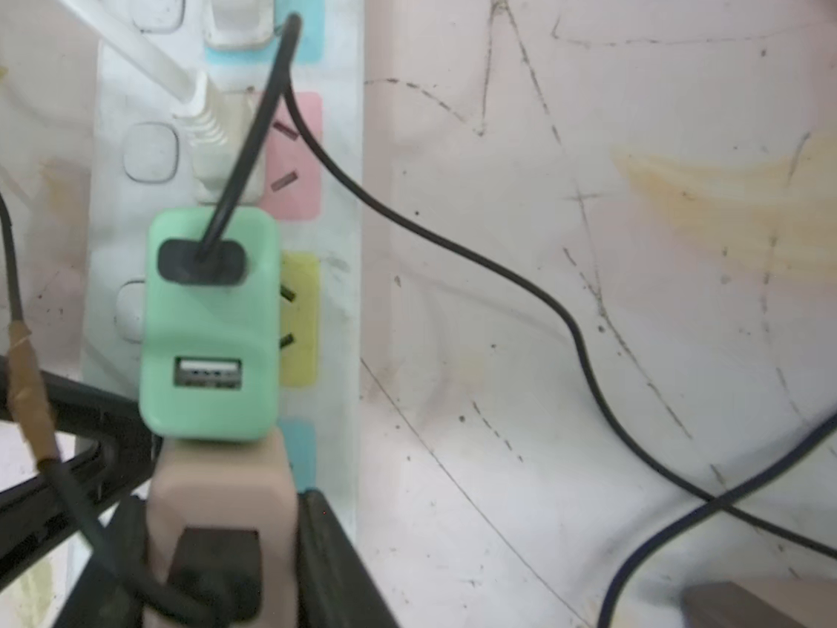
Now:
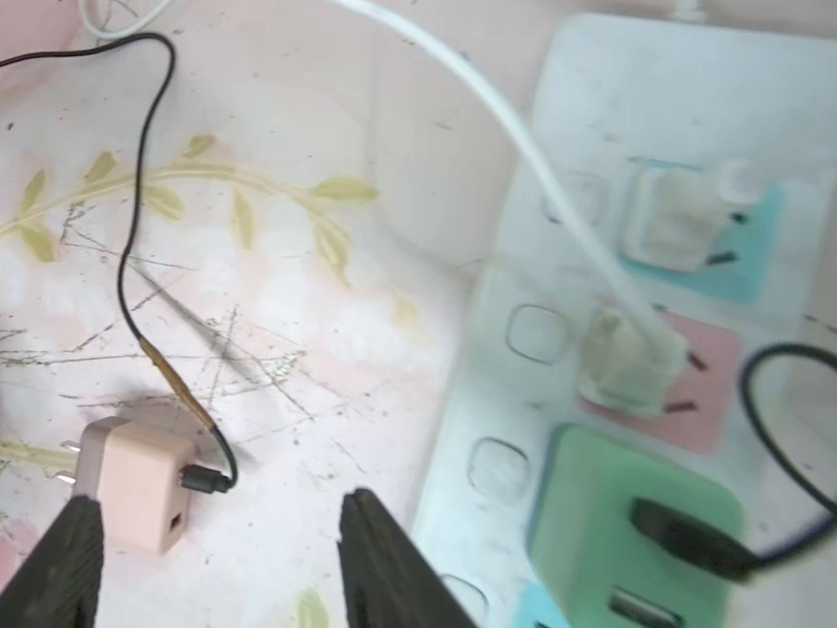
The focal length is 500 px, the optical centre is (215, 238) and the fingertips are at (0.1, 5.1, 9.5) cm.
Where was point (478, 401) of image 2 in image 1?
[111, 245]
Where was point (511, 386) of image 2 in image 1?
[138, 218]
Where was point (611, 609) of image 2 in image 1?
[182, 384]
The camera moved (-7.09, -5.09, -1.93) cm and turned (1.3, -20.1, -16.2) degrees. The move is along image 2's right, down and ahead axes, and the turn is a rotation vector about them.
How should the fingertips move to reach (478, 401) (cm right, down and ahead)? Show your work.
Match in image 1: (111, 245)
Lens distortion: small
Corrected for the turn = (111, 245) rotated by (-1.3, 20.1, 16.2) degrees = (287, 252)
Disparity in x = 287 - 478 = -191 px
Pixels from centre = 287 - 215 = 72 px
Depth = (focal length · move right - pixels from centre · move ahead) / disparity = (500 · (-7.09) - 72 · (-1.93)) / (-191) = (-3545 - (-138.96)) / (-191) = -3406.04 / (-191) = 17.8 cm
Right of the camera ≈ 9.4 cm
Down from the camera ≈ 5.4 cm
Offset = (right, down, depth) - fingertips = (9.4, 5.4, 17.8) - (0.1, 5.1, 9.5) = (9.3, 0.3, 8.3) cm
Between the fingers? no
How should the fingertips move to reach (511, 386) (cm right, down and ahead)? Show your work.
Match in image 1: (138, 218)
Lens distortion: small
Corrected for the turn = (138, 218) rotated by (-1.3, 20.1, 16.2) degrees = (320, 233)
Disparity in x = 320 - 511 = -191 px
Pixels from centre = 320 - 215 = 105 px
Depth = (focal length · move right - pixels from centre · move ahead) / disparity = (500 · (-7.09) - 105 · (-1.93)) / (-191) = (-3545 - (-202.65)) / (-191) = -3342.35 / (-191) = 17.5 cm
Right of the camera ≈ 10.4 cm
Down from the camera ≈ 4.8 cm
Offset = (right, down, depth) - fingertips = (10.4, 4.8, 17.5) - (0.1, 5.1, 9.5) = (10.3, -0.3, 8.0) cm
Between the fingers? no
